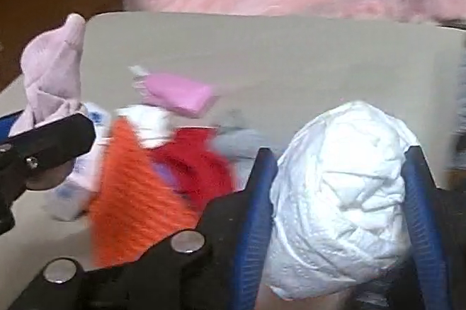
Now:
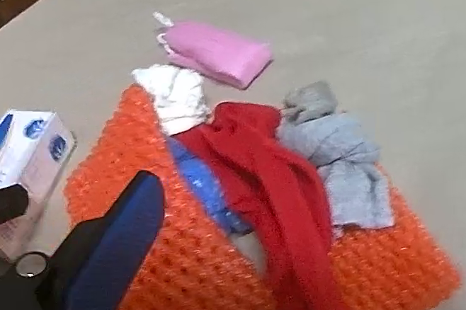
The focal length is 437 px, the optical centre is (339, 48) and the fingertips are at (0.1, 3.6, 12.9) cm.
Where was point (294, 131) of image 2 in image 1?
[217, 142]
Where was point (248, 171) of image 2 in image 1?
[191, 169]
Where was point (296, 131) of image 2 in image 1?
[218, 142]
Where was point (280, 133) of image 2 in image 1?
[211, 144]
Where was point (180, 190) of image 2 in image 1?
[154, 183]
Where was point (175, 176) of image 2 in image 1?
[150, 174]
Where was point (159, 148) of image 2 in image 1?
[139, 157]
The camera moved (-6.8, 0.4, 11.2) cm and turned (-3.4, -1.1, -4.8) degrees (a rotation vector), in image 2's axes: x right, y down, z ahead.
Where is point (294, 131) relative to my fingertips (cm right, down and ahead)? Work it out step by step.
Same point in image 1: (217, 142)
Lens distortion: too large to triangulate
Estimated depth ≈ 20.7 cm
Right of the camera = (x − centre x) × depth ÷ focal length = (294 − 339) × 20.7 ÷ 437 = -2.1 cm
Down from the camera = (y − centre y) × depth ÷ focal length = (131 − 48) × 20.7 ÷ 437 = 3.9 cm
Offset = (right, down, depth) − fingertips = (-2.1, 3.9, 20.7) − (0.1, 3.6, 12.9) = (-2.2, 0.3, 7.8) cm
Would the fingertips close on that exact spot? no
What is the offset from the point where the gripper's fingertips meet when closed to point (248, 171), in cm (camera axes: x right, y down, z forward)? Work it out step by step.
Same point in image 1: (191, 169)
Lens distortion: too large to triangulate
Estimated depth ≈ 18.7 cm
Right of the camera ≈ -4.0 cm
Down from the camera ≈ 5.5 cm
Offset = (right, down, depth) − fingertips = (-4.0, 5.5, 18.7) − (0.1, 3.6, 12.9) = (-4.1, 1.9, 5.8) cm
Would the fingertips close on that exact spot? no
